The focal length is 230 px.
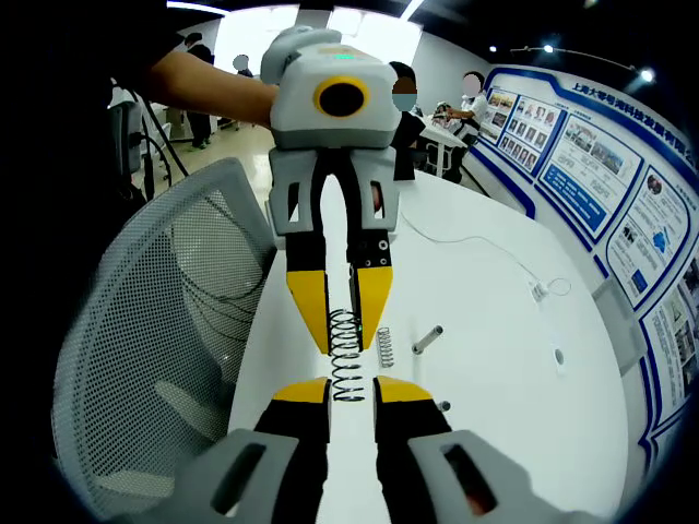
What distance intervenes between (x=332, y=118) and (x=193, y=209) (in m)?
0.21

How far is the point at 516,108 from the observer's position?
219.2 cm

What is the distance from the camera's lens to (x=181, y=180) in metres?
0.19

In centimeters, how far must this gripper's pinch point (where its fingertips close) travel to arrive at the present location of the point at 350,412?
13.3

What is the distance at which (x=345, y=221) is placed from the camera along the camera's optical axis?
17.59 inches

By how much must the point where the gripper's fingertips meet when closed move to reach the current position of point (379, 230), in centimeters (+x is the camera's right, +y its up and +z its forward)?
(1.1, 8.5, 0.8)

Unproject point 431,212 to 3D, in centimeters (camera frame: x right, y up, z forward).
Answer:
(20.4, 15.0, 56.5)

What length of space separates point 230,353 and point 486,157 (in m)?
4.28

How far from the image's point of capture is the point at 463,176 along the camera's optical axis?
357.9 centimetres

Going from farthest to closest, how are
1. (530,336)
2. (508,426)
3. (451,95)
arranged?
(451,95) → (530,336) → (508,426)

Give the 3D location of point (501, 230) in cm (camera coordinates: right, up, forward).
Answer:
(48.0, 12.6, 63.0)

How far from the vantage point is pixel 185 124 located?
2167 mm

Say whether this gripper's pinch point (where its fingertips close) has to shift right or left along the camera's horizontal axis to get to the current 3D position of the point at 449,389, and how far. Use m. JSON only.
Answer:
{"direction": "right", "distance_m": 0.123}

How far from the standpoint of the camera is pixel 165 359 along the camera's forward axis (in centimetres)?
17.1

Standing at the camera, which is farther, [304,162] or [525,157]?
[525,157]

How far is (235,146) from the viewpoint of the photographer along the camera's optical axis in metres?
2.42

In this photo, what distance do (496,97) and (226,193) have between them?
4.65 metres

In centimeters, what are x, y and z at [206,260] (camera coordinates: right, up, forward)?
(-18.3, 1.2, 24.6)

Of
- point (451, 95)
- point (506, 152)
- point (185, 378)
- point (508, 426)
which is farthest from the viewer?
point (451, 95)

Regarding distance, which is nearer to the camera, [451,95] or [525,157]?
[525,157]

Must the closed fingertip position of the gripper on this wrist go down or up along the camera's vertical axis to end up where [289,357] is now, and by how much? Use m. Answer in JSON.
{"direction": "down", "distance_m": 0.040}

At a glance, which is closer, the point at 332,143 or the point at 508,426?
the point at 332,143

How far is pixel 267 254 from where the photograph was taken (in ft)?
1.16

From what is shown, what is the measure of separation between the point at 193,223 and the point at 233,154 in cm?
275.4

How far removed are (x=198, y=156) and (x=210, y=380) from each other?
9.767ft

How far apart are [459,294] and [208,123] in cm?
338.3

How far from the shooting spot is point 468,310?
0.36 metres
